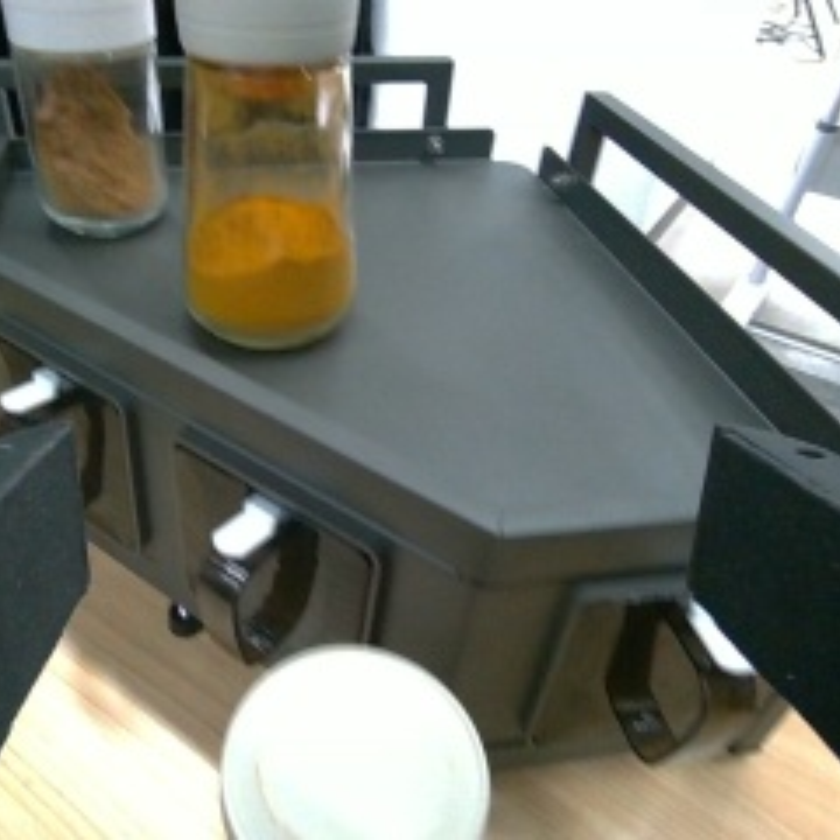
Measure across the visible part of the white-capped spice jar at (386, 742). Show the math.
Actual size: about 5.1 cm
Edges: (225, 742), (481, 742)
Size in the image = 481 - 225 = 256 px
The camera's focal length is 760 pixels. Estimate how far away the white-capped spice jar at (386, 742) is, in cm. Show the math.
Distance = focal length * actual size / size in the image = 760 * 5.1 / 256 = 15.1 cm
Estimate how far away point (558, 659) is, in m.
0.212
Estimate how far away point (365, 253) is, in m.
0.330
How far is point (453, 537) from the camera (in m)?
0.186
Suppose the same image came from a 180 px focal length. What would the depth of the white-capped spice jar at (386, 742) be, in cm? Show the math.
Distance = focal length * actual size / size in the image = 180 * 5.1 / 256 = 3.6 cm
